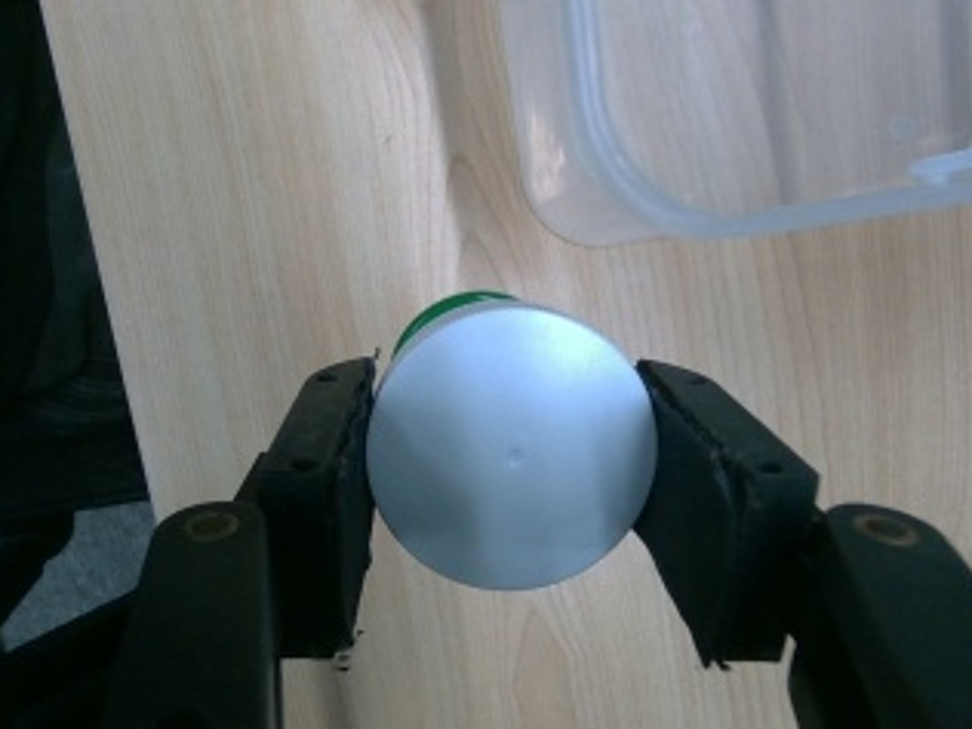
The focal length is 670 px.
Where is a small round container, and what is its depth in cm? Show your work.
Position in the image: (512, 422)
Edge pixels: (380, 396), (643, 501)
Size in the image = √((643 - 380)² + (501 - 396)²) = 283 px
Real size ≈ 3.9 cm
Depth = focal length × real size / size in the image = 670 × 3.9 / 283 = 9.2 cm
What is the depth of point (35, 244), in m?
0.30
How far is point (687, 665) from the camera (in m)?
0.27
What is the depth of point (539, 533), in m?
0.09
